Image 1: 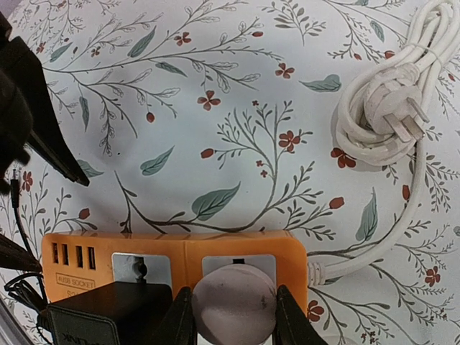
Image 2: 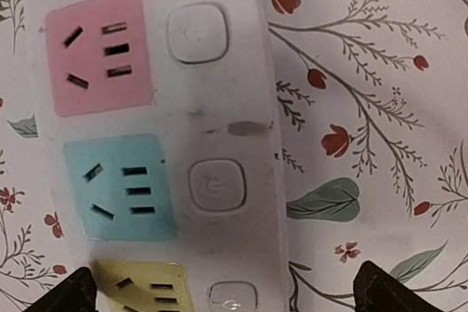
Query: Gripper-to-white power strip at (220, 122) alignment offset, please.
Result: 0.1 centimeters left and 5.5 centimeters up.
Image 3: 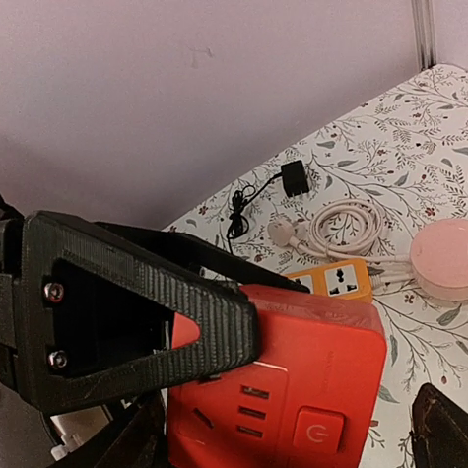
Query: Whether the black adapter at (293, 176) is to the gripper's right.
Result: Yep.
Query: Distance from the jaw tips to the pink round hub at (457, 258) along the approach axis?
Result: Around 22.2 centimeters.
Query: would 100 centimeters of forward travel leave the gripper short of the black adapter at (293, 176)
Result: Nope.
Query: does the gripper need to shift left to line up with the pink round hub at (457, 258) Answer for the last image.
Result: Nope.
